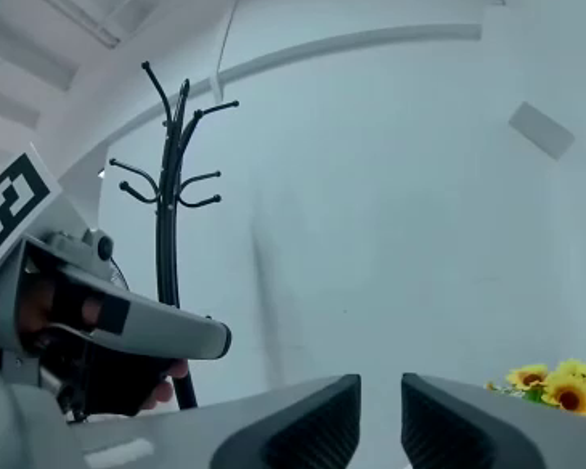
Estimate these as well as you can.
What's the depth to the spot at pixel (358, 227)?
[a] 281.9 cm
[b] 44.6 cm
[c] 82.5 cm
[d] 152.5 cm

[c] 82.5 cm

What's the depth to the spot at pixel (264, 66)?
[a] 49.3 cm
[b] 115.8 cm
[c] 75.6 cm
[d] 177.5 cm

[b] 115.8 cm

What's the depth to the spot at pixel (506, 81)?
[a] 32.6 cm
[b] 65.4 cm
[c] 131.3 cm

[b] 65.4 cm

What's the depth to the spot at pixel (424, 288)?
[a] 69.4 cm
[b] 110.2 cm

[a] 69.4 cm

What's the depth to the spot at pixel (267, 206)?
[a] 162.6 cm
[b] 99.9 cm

[b] 99.9 cm

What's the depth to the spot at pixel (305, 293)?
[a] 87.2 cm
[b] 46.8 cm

[a] 87.2 cm

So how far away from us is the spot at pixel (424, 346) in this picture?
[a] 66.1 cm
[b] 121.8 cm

[a] 66.1 cm

